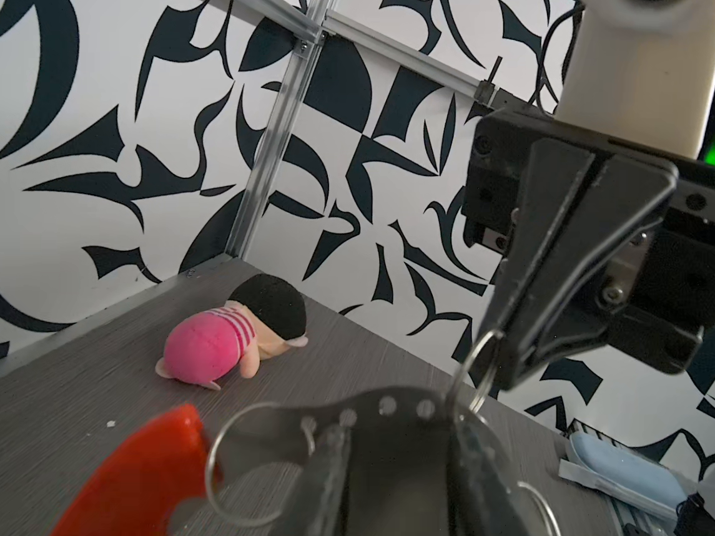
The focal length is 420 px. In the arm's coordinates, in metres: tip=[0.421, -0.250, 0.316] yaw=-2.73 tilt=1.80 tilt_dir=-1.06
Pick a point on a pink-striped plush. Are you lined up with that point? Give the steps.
Pink-striped plush: at (207, 342)
Where the gripper would land if lowered vertically: (391, 452)
Gap right in the image ≈ -0.128 m
Gap up in the image ≈ 0.347 m
Image right, in the arm's axes = (cos(yaw), sin(yaw)) = (cos(-2.73), sin(-2.73)) = (-0.916, -0.400)
Image up, in the arm's axes = (-sin(yaw), cos(yaw)) = (0.400, -0.916)
Move = gap right × image right + gap up × image up = -0.128 × (-0.916, -0.400) + 0.347 × (0.400, -0.916) = (0.256, -0.267) m
Target = tip + move = (0.421, -0.250) + (0.256, -0.267) = (0.677, -0.517) m
Length of the move = √(0.256² + (-0.267)²) = 0.370 m
Lined up (within 0.02 m)? 0.370 ≥ 0.02, so no
